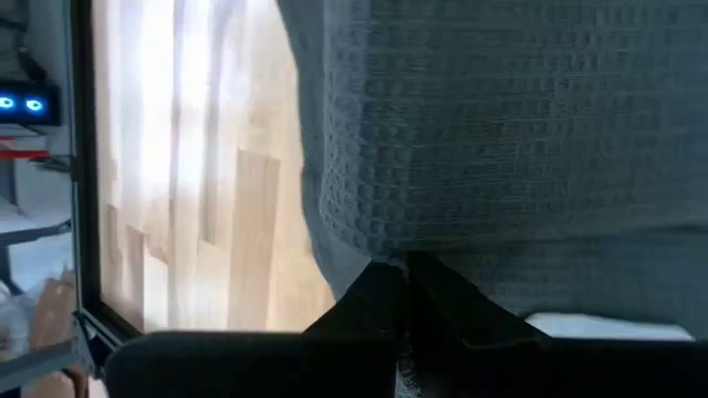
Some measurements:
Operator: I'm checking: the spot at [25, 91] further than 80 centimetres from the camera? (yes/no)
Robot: Yes
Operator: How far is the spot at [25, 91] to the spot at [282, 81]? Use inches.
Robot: ~101.8 inches
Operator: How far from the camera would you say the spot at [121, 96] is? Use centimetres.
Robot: ~35.1 centimetres
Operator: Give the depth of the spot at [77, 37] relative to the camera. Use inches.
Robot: ~14.2 inches
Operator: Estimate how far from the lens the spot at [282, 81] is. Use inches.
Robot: ~9.5 inches
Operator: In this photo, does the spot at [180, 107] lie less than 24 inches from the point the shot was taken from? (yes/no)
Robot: Yes
